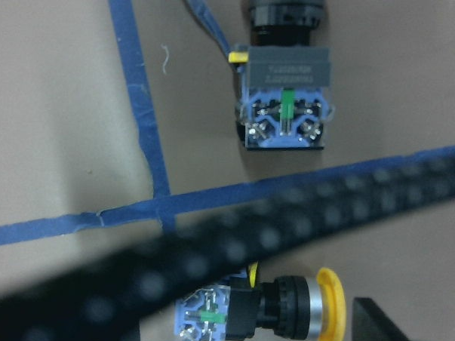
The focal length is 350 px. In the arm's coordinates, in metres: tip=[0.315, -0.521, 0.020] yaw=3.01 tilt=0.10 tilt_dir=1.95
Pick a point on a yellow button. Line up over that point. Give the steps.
Yellow button: pixel (281, 321)
Going straight down, the gripper lands at: (242, 307)
Offset right in the image ≈ 0.018 m
Offset up in the image ≈ -0.008 m
Image right, in the arm's axes = (cos(yaw), sin(yaw)) = (cos(3.01), sin(3.01)) = (-0.991, 0.131)
Image up, in the arm's axes = (-sin(yaw), cos(yaw)) = (-0.131, -0.991)
Move = offset right * image right + offset up * image up = 0.018 * (-0.991, 0.131) + (-0.008) * (-0.131, -0.991) = (-0.017, 0.010) m
New position = tip + move = (0.315, -0.521) + (-0.017, 0.010) = (0.298, -0.511) m
Length of the move = sqrt((-0.017)^2 + 0.010^2) = 0.01972 m
Lined up before moving (within 0.02 m)? 0.01972 < 0.02, so yes
